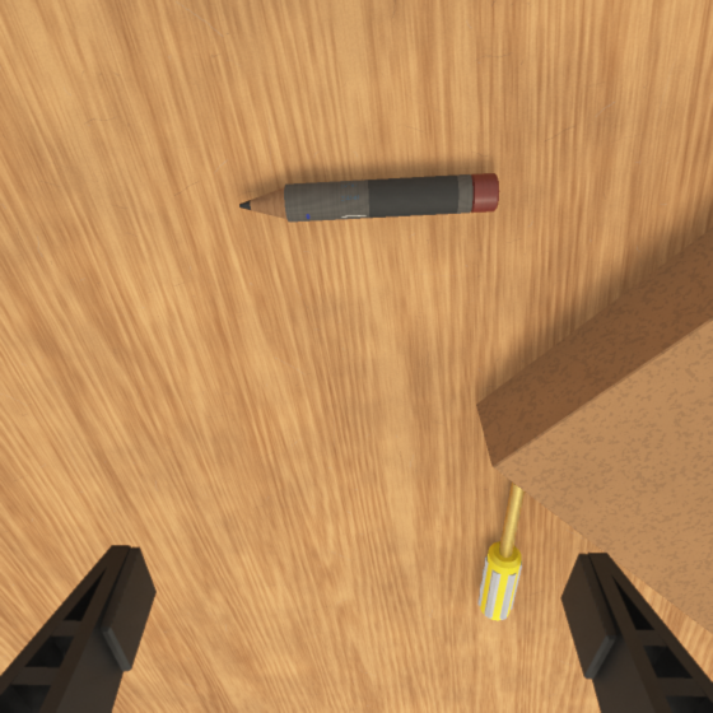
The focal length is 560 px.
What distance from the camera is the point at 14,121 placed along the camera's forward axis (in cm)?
25.5

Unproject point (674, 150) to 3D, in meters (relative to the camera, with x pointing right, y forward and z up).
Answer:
(0.146, 0.258, 0.095)

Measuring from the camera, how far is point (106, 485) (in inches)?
15.23

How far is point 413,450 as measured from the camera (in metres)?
0.364

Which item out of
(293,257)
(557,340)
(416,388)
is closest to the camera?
(293,257)

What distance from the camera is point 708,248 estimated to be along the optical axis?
0.886 ft

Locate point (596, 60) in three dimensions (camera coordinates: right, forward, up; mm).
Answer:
(102, 238, 126)

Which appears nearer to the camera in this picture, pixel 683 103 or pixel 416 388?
pixel 683 103

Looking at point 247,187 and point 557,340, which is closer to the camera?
point 247,187

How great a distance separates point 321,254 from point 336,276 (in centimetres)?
1.5

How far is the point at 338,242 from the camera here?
0.285m

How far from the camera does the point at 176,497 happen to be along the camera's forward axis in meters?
0.392

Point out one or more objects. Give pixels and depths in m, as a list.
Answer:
- screwdriver (503, 564): 0.393 m
- marker (381, 197): 0.255 m

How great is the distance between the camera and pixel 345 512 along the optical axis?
0.398 metres

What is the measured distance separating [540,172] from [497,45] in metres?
0.059

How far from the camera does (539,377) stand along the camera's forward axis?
310 millimetres

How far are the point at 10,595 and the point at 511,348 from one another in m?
0.446

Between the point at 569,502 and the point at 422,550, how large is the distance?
0.145 meters
